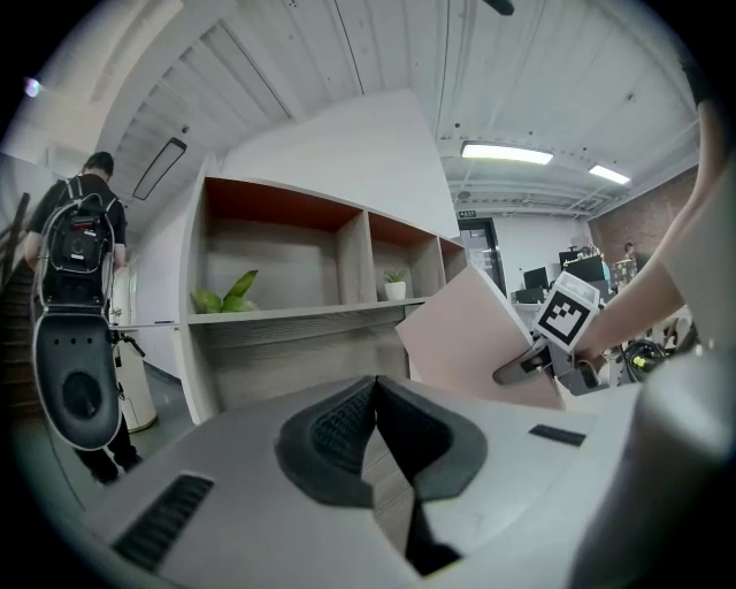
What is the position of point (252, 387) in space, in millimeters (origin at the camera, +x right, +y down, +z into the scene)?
(-242, 192, 287)

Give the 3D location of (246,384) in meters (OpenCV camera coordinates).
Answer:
(-0.251, 0.185, 0.281)

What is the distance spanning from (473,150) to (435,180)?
1067 millimetres

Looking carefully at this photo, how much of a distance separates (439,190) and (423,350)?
2.988ft

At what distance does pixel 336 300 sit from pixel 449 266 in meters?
0.583

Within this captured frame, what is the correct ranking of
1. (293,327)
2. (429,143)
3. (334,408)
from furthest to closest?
1. (429,143)
2. (293,327)
3. (334,408)

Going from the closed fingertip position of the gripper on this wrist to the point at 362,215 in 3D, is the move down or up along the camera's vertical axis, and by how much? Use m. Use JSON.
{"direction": "up", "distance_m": 0.222}

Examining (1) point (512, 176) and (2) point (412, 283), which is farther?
(1) point (512, 176)

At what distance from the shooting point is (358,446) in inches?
3.24

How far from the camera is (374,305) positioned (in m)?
0.345

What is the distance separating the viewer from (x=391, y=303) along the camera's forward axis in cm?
38.1

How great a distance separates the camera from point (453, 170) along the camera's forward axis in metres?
2.035

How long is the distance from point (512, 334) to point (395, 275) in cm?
30.7

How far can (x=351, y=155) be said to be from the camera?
96.8 cm

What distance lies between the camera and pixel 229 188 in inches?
8.26

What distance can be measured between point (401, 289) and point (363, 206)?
229 millimetres

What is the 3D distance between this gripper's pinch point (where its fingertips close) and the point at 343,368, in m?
0.355

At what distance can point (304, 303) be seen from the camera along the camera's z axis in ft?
1.280

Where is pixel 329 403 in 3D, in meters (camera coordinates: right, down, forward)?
(-0.019, 0.051, 0.071)

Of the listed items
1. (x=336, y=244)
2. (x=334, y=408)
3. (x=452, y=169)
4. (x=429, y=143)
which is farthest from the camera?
(x=452, y=169)

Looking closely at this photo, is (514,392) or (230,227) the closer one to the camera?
(514,392)

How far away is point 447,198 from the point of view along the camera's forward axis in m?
0.851

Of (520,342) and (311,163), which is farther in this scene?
(311,163)

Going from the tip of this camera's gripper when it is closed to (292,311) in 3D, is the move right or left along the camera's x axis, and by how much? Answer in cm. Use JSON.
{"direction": "left", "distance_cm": 12.6}

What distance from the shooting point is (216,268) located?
0.906 ft

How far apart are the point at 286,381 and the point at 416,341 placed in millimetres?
297

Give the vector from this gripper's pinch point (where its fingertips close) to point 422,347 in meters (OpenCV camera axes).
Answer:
(0.099, 0.062, 0.236)
